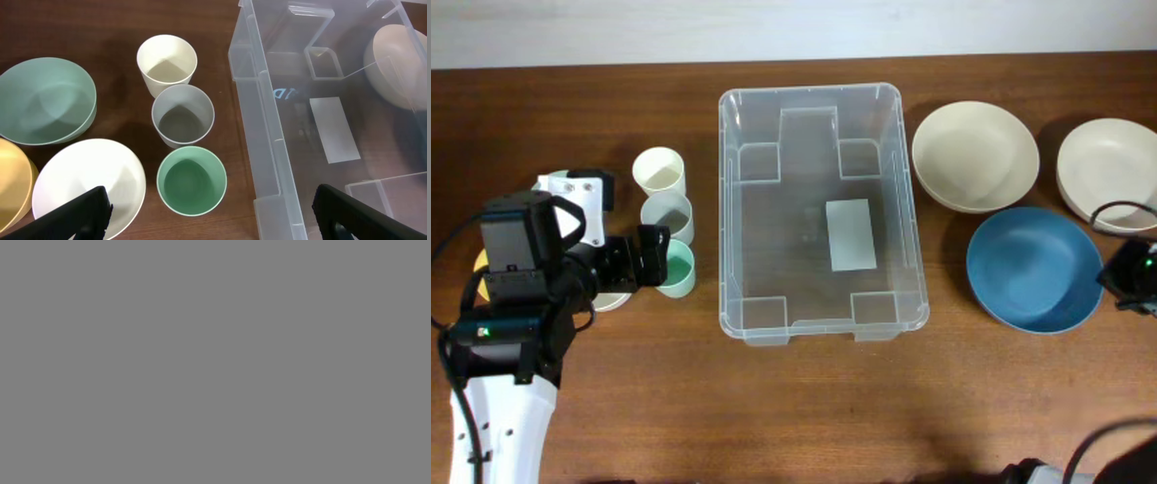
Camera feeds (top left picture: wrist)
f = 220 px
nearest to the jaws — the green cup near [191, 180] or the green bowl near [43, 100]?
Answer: The green cup.
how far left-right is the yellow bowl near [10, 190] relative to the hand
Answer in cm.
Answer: 25.3 centimetres to the left.
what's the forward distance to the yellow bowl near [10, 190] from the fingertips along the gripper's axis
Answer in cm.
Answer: About 12.9 centimetres.
